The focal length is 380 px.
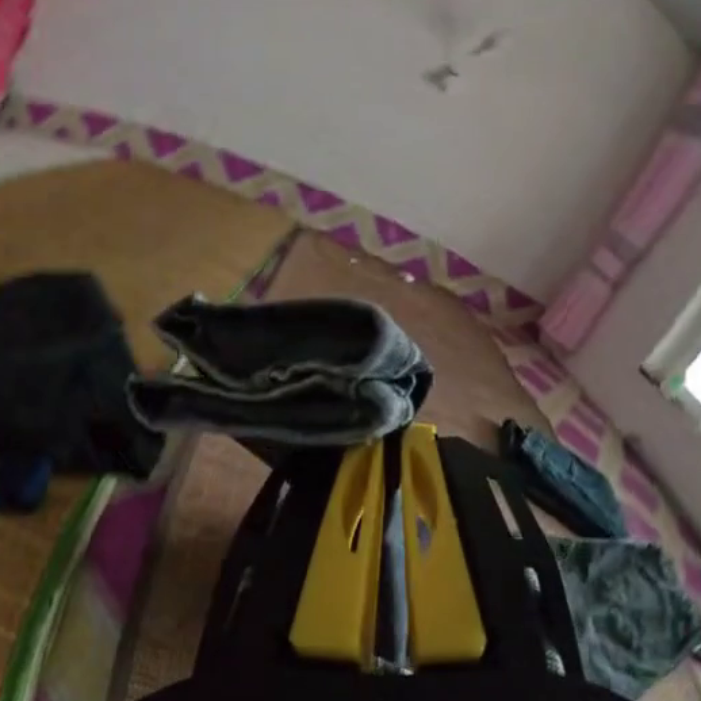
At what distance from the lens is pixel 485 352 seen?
1.410 metres

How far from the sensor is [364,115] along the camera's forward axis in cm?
168.3

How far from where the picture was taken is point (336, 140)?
173.9cm

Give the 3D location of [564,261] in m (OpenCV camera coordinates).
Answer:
(1.240, -0.568, 2.030)

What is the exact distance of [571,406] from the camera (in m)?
1.430

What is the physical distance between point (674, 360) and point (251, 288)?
1.852 meters

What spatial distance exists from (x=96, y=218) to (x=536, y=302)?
2192mm

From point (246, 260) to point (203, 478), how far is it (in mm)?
798

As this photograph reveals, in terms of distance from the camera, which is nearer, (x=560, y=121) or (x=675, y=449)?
(x=675, y=449)

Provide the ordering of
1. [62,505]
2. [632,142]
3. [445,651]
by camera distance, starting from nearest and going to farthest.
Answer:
[445,651] → [62,505] → [632,142]

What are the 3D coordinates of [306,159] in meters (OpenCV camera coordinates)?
(-0.229, -0.930, 1.772)

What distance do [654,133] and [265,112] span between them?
2078 mm

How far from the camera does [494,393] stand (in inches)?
43.88

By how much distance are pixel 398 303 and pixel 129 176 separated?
1222mm

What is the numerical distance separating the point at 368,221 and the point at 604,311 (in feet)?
4.416

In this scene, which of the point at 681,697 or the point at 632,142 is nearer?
the point at 681,697

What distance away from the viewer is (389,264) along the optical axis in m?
1.916

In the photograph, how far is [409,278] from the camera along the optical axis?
179.4cm

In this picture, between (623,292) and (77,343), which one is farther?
(623,292)

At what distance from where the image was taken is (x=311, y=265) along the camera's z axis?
4.398 feet

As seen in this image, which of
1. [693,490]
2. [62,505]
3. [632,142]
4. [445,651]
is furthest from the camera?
[632,142]

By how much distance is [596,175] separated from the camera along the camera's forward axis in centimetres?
175.9

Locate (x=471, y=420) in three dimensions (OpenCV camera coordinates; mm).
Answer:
(294, 165, 888)
